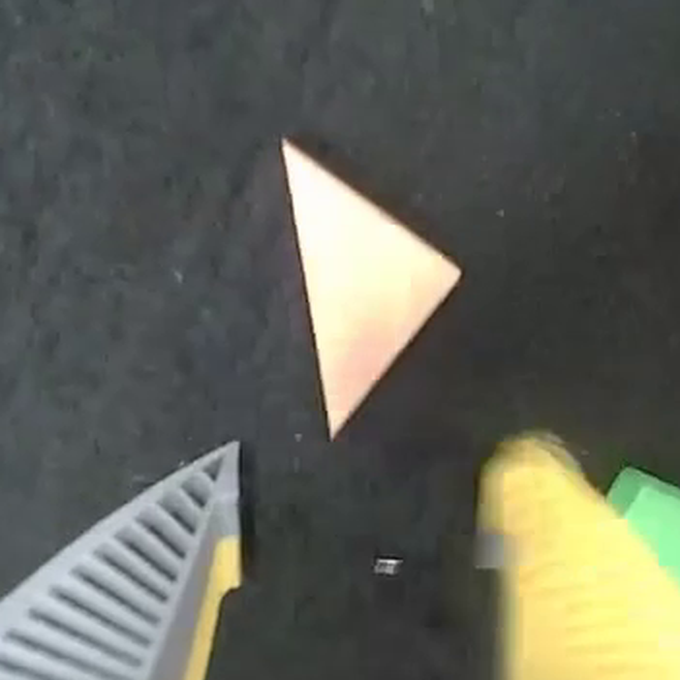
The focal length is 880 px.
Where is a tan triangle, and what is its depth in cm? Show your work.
Location: (376, 281)
Opposite edges: (307, 288), (454, 264)
Size in the image = sqrt((454 - 307)^2 + (288 - 264)^2) = 149 px
True size: about 2.4 cm
Distance = focal length * true size / size in the image = 880 * 2.4 / 149 = 14.2 cm
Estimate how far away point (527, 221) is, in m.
0.15
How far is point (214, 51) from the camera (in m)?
0.14
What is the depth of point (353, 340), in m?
0.14
